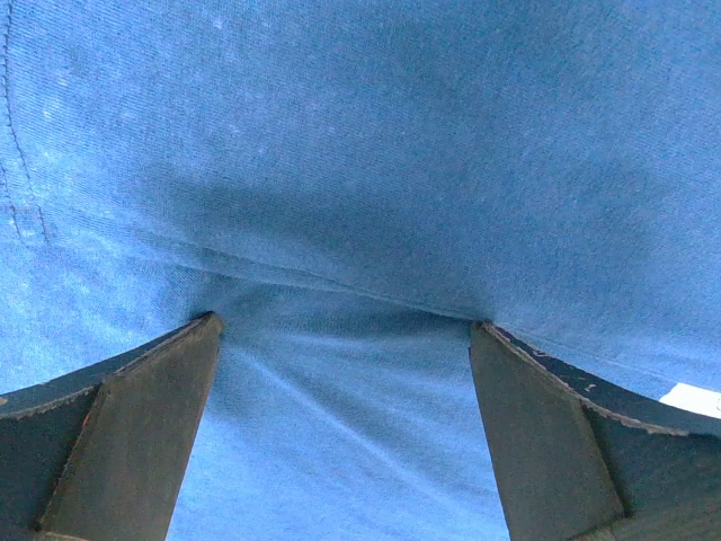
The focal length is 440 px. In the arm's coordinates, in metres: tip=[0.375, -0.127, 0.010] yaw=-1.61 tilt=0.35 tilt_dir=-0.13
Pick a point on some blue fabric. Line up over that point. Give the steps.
Blue fabric: pixel (358, 179)
Going straight down, the gripper lands at: (341, 324)
Error right in the image ≈ 0.006 m
Error up in the image ≈ 0.051 m
Image right, in the arm's axes = (cos(yaw), sin(yaw)) = (cos(-1.61), sin(-1.61)) = (-0.039, -0.999)
Image up, in the arm's axes = (-sin(yaw), cos(yaw)) = (0.999, -0.039)
Move = error right × image right + error up × image up = 0.006 × (-0.039, -0.999) + 0.051 × (0.999, -0.039) = (0.051, -0.008) m
Target = tip + move = (0.375, -0.127) + (0.051, -0.008) = (0.426, -0.135) m
Length of the move = √(0.051² + (-0.008)²) = 0.052 m
Lined up before moving (within 0.02 m)? 0.052 ≥ 0.02, so no
